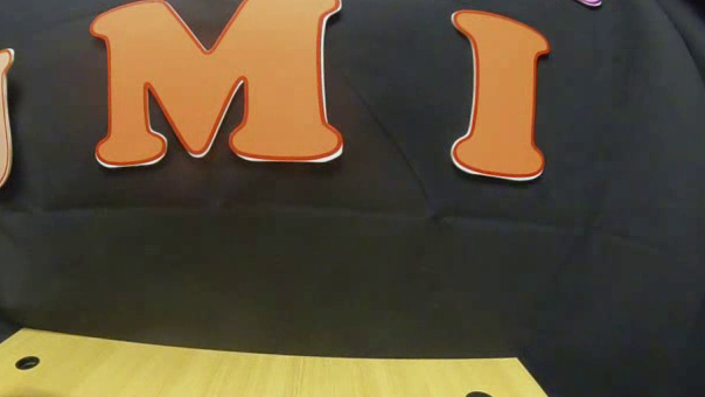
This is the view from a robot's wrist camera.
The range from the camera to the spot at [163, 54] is 17.6 inches.
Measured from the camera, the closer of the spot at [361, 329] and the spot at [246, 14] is the spot at [246, 14].
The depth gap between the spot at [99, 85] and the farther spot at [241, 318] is 4.3 inches.
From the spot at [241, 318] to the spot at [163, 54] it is 19.1 inches.
